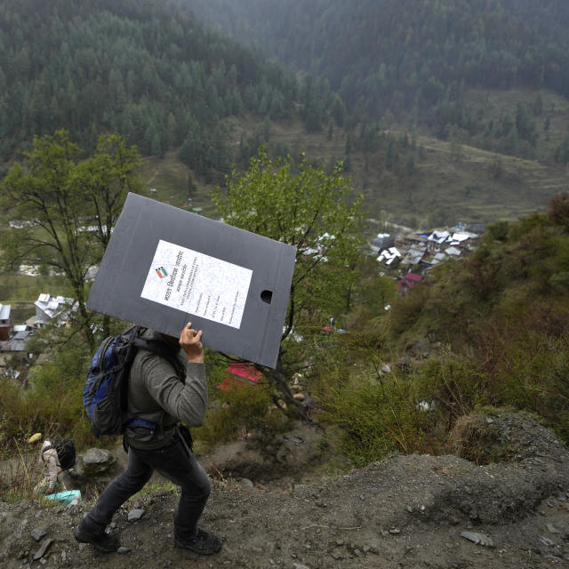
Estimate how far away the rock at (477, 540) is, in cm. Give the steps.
Edges: (460, 533), (493, 543)
Real span ≈ 24.4 cm
Span in pixels = √((493 - 460)² + (543 - 533)²) = 34 px
Focal length ≈ 390 px
Depth = focal length × real span / span in pixels = 390 × 24.4 / 34 = 279.9 cm
